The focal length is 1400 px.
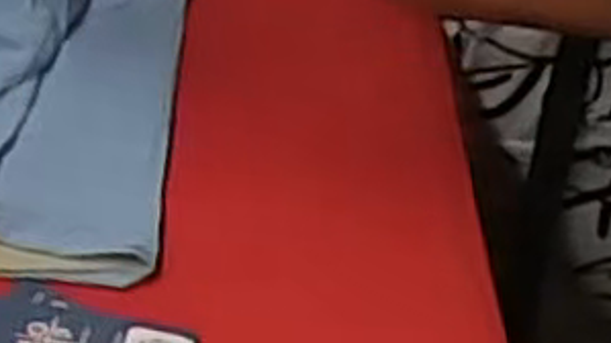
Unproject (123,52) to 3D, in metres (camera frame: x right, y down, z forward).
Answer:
(-0.112, -0.074, 0.859)

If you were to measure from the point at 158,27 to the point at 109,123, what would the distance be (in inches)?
4.13

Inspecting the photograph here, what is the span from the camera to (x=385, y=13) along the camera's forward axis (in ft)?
2.792

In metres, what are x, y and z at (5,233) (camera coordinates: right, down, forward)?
(-0.158, 0.033, 0.733)

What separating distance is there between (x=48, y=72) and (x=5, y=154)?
78 mm

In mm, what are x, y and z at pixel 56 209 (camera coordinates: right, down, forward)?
(-133, 20, 745)

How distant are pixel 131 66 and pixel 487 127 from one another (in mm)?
242

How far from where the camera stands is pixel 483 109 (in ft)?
3.039

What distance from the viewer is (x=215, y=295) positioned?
28.31 inches

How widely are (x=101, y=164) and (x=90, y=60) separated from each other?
3.75 inches

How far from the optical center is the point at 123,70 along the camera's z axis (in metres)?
0.844

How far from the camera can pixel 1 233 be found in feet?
2.404

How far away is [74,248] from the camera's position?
728 millimetres

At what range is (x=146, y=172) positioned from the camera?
0.777m

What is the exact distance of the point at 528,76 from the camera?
879 millimetres

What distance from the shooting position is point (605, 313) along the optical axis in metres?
1.015
